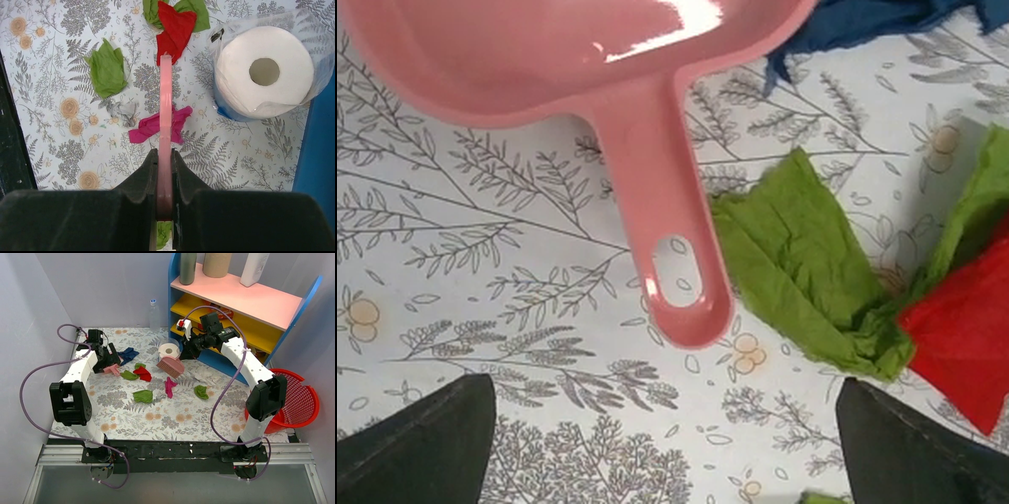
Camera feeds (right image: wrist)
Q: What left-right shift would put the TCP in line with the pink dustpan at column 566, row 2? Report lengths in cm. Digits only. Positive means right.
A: -3.2
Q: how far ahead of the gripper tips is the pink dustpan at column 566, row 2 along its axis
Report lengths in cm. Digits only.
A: 12.4
